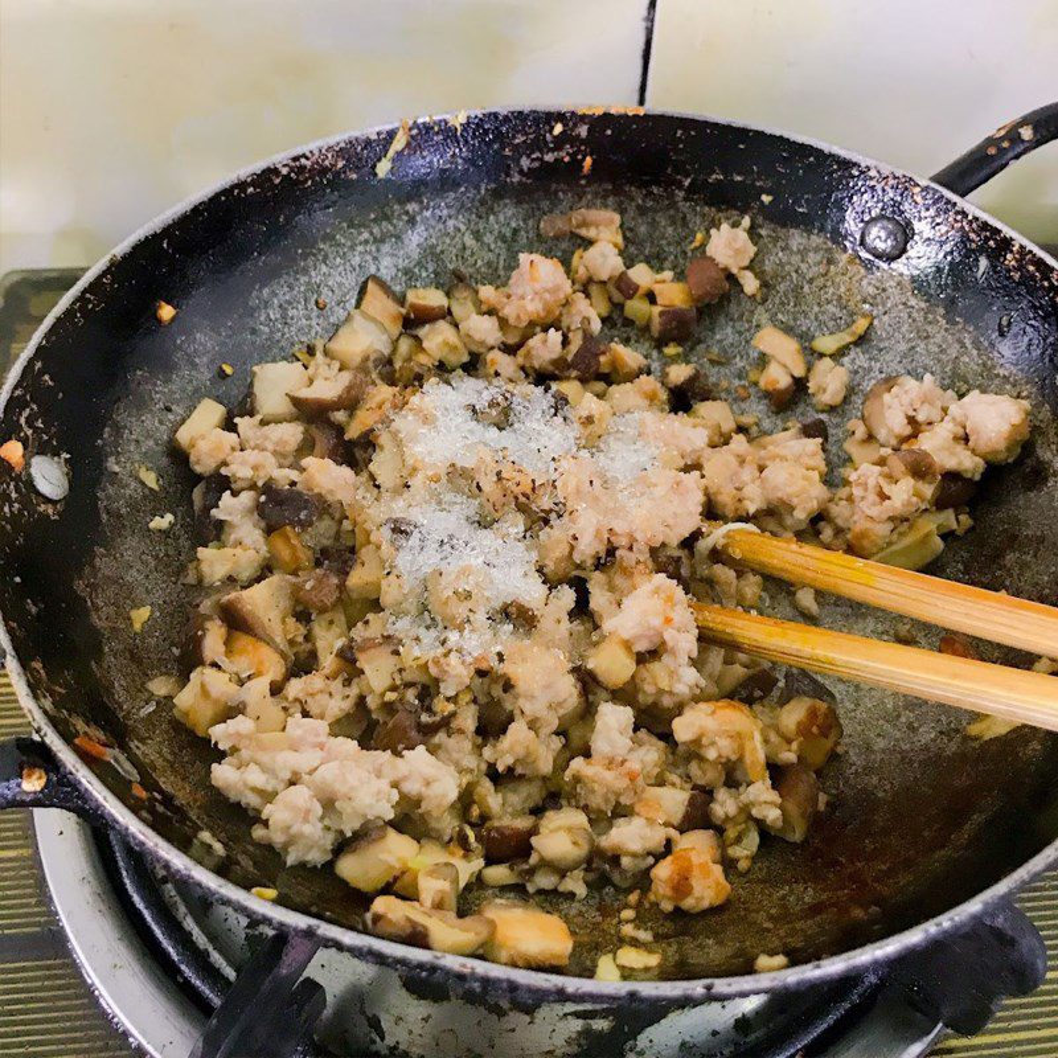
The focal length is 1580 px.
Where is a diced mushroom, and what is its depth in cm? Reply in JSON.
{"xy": [427, 926], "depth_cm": 30.5}
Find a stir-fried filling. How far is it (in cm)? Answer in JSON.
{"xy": [532, 587], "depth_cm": 37.1}
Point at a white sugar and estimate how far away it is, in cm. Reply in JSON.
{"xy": [459, 516], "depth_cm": 38.2}
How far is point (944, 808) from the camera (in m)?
0.347
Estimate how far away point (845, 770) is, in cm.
36.7
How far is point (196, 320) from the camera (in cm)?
39.7
